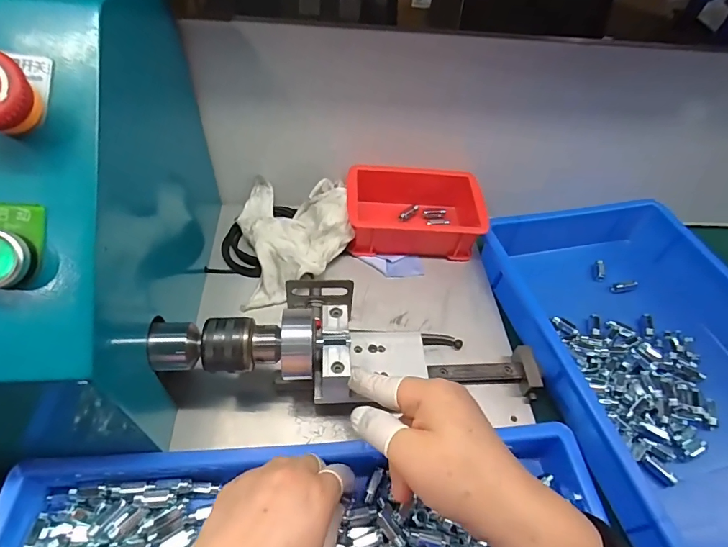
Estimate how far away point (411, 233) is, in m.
0.449
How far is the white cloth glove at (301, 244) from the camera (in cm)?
45.1
